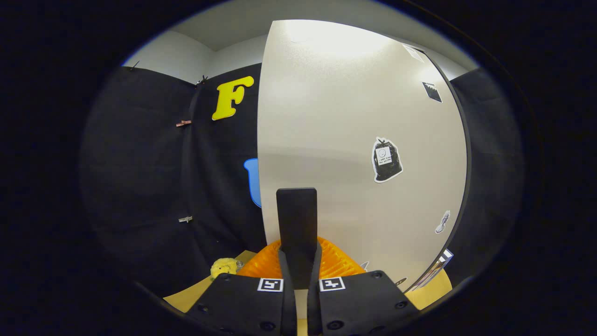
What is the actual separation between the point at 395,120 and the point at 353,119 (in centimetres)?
6.4

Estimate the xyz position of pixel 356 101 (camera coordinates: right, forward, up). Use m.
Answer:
(0.071, 0.173, 0.110)

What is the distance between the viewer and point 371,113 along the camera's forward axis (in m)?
0.173

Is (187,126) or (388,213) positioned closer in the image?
(388,213)

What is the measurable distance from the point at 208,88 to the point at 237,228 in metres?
1.083

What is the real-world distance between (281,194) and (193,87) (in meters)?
1.270

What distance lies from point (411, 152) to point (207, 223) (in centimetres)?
99.7

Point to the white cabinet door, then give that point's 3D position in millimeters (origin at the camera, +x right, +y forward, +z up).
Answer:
(345,116), at (54, 176, 83)

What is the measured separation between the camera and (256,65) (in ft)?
2.209

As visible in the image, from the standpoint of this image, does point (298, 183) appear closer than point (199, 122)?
Yes

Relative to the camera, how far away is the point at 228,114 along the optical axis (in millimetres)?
739

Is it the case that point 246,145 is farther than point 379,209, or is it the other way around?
point 246,145

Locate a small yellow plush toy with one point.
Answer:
(224, 267)

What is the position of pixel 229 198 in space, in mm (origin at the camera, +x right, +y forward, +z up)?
(-412, 776, -157)

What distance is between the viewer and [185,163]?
741 mm

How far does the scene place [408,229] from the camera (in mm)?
184

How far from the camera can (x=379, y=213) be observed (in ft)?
0.605

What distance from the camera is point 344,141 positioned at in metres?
0.179

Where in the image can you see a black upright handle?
[296, 214]

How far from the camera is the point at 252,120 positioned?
0.711m
